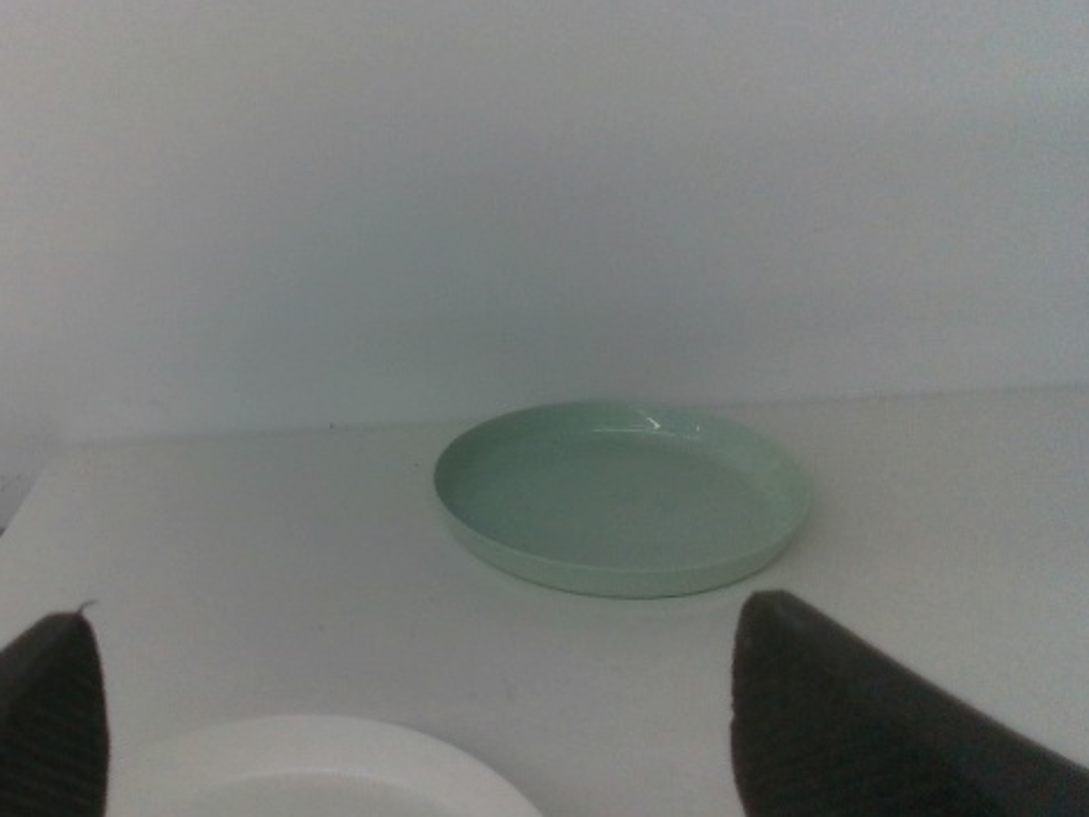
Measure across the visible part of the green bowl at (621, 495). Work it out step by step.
Real span: about 18.2 cm
Opposite edges: (441, 500), (810, 500)
Span in pixels = 810 - 441 = 369 px
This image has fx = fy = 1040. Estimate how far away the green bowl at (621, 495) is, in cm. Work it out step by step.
Depth = focal length * real span / span in pixels = 1040 * 18.2 / 369 = 51.3 cm
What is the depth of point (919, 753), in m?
0.082
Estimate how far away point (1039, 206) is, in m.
0.605
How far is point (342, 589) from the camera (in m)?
0.488
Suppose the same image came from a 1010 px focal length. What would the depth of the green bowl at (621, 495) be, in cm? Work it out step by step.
Depth = focal length * real span / span in pixels = 1010 * 18.2 / 369 = 49.8 cm
